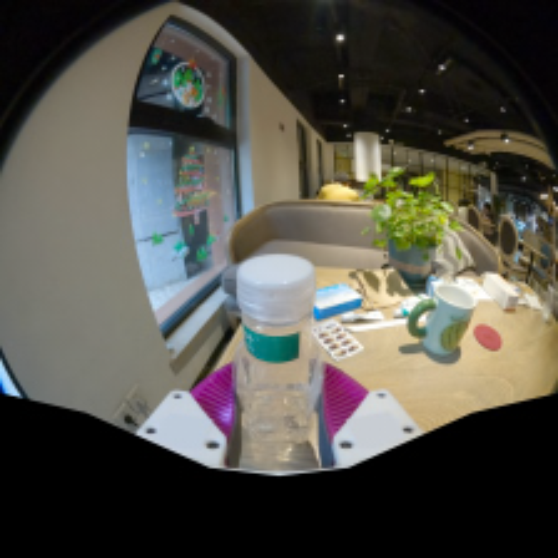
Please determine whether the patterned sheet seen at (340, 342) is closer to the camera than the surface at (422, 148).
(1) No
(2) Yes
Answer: 2
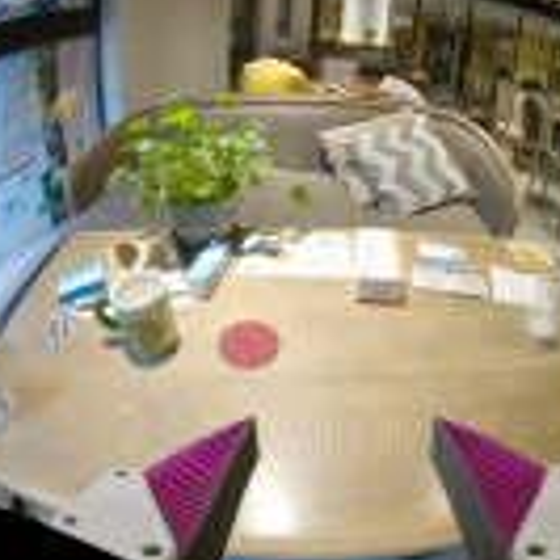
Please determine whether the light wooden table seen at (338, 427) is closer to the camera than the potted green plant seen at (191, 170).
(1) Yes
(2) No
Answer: 1
